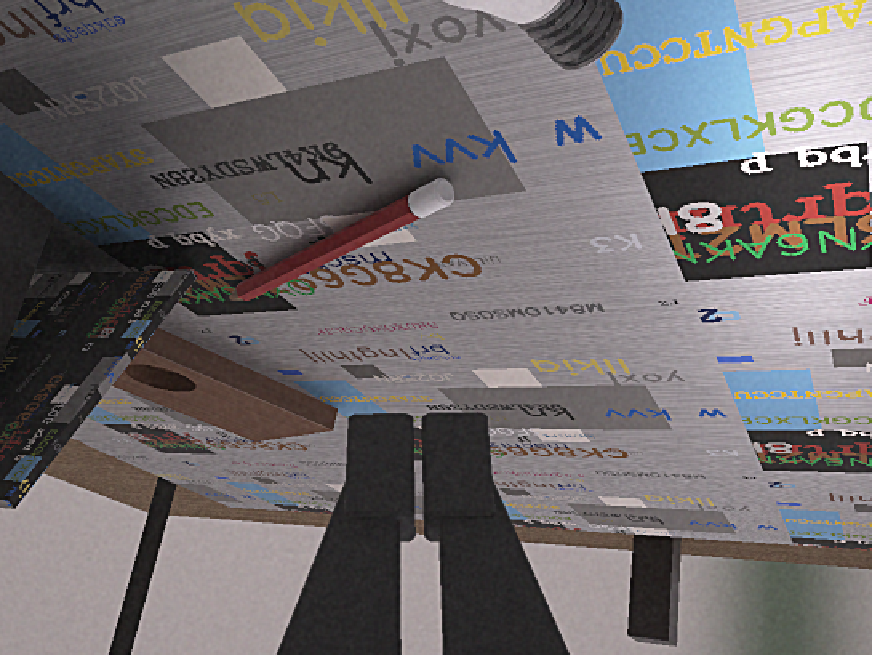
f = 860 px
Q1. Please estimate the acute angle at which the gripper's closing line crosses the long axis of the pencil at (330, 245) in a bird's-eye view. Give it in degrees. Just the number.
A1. 49

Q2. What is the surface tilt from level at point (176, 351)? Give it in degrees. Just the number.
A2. 89

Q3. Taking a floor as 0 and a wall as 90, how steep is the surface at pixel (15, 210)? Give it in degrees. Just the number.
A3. 90

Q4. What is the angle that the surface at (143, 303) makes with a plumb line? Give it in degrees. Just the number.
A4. 26

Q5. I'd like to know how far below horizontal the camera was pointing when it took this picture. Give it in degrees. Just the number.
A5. 24

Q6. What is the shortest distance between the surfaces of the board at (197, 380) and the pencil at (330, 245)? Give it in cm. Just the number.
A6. 7

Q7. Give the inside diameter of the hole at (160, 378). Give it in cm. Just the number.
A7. 4

